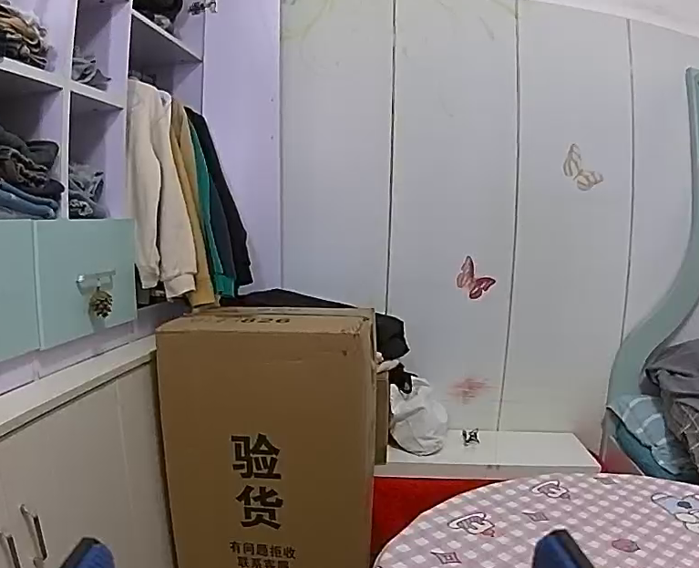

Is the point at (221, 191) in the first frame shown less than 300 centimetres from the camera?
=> Yes.
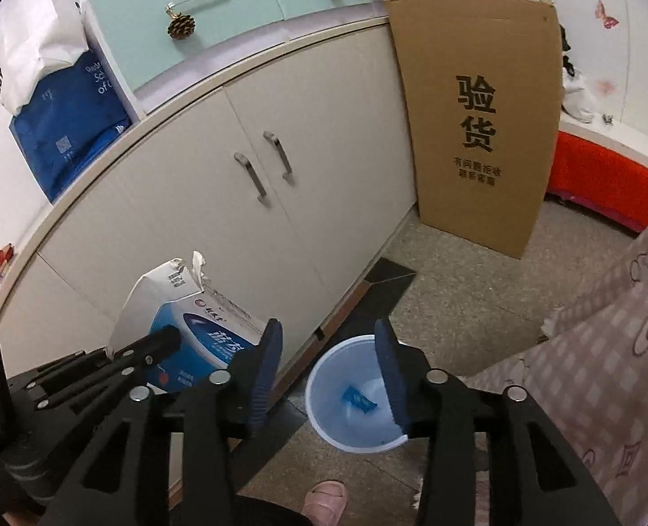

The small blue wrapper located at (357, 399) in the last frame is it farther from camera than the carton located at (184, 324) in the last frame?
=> Yes.
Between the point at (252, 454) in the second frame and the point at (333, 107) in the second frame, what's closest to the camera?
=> The point at (333, 107) in the second frame.
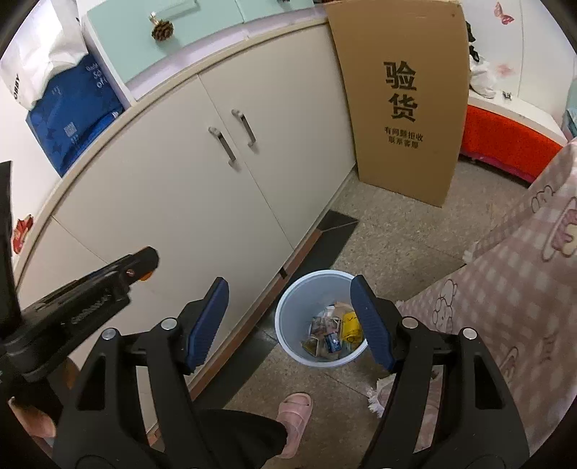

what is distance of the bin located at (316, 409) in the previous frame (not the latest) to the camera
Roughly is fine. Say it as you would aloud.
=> Fifty-two centimetres.
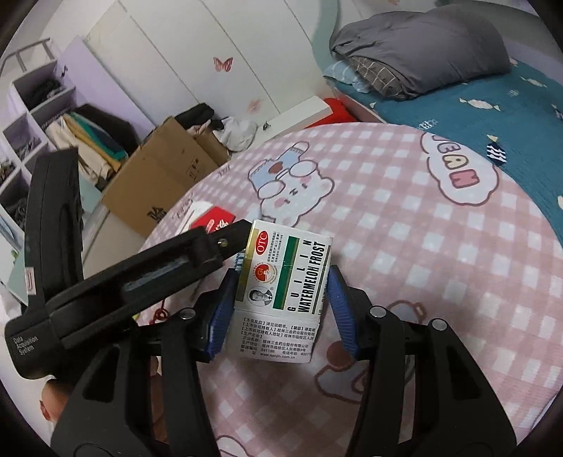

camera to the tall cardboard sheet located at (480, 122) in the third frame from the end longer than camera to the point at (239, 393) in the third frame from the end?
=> Yes.
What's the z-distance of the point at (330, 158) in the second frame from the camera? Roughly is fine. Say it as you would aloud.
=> Fifty-nine centimetres.
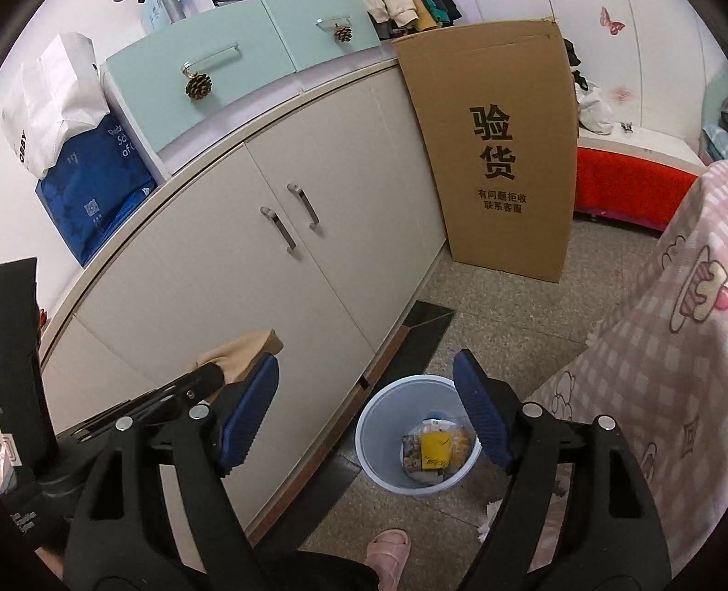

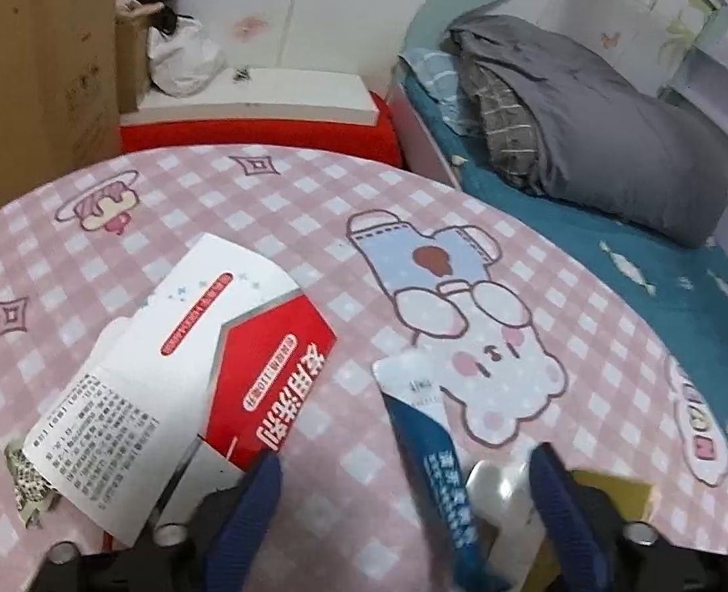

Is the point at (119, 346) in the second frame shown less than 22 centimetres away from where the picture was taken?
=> Yes.
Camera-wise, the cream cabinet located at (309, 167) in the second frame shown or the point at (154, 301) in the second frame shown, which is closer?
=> The point at (154, 301) in the second frame shown.
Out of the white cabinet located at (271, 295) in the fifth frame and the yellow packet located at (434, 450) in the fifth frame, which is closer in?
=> The white cabinet.
